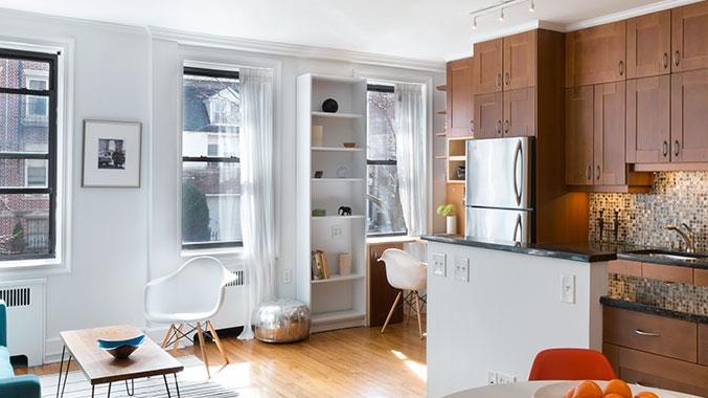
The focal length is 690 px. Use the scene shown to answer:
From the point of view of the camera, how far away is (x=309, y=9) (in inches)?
215

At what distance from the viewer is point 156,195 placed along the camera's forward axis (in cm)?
636

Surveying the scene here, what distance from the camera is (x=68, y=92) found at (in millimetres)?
6007

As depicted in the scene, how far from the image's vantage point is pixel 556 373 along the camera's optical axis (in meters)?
2.36

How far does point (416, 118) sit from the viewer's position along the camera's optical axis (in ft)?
24.9

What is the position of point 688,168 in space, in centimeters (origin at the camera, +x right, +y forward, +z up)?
(247, 482, 23)

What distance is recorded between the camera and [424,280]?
6471 millimetres

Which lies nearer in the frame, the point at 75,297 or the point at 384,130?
the point at 75,297

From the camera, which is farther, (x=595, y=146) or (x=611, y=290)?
(x=595, y=146)

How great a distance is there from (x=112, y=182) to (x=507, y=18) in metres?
3.56

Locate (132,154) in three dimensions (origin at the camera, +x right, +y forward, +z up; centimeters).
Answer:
(-186, 621, 36)

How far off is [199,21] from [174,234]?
1.87m

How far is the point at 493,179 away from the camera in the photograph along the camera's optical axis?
5893 mm

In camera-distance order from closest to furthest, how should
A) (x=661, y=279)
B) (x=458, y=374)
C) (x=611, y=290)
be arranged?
1. (x=611, y=290)
2. (x=458, y=374)
3. (x=661, y=279)

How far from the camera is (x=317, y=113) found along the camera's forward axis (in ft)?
23.2

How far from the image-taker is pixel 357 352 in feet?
20.3

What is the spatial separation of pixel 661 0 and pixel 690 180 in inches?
53.7

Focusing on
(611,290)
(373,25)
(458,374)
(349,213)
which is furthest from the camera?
(349,213)

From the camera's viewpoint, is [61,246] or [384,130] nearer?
[61,246]

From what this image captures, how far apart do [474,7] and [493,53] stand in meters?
0.89

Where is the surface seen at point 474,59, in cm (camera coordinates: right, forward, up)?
(112, 629, 126)

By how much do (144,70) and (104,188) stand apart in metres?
1.07

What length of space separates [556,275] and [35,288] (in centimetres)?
437
